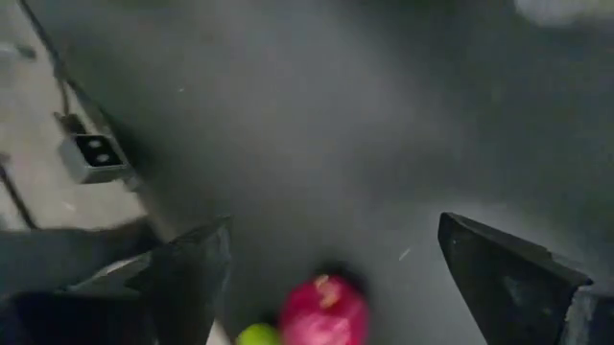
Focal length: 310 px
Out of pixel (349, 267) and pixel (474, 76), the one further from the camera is pixel (349, 267).
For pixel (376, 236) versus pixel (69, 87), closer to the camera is pixel (376, 236).
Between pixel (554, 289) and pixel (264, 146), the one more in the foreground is pixel (554, 289).
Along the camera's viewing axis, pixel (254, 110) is 30.2 centimeters out.
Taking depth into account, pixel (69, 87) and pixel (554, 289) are 48.2 centimeters apart.
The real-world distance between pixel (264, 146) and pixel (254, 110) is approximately 3.6 centimeters.
